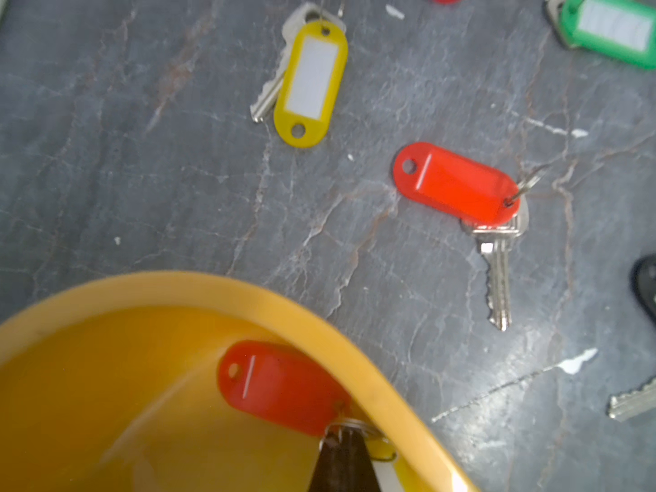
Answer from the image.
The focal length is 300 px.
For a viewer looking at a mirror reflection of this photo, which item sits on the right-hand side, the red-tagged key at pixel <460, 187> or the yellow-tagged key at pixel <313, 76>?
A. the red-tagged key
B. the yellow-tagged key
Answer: B.
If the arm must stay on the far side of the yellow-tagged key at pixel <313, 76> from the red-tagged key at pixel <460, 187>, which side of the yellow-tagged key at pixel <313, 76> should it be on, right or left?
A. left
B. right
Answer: A.
